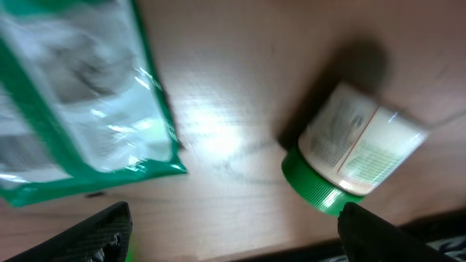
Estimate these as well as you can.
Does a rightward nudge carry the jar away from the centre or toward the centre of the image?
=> away from the centre
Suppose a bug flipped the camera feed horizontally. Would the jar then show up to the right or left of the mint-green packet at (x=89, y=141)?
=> left
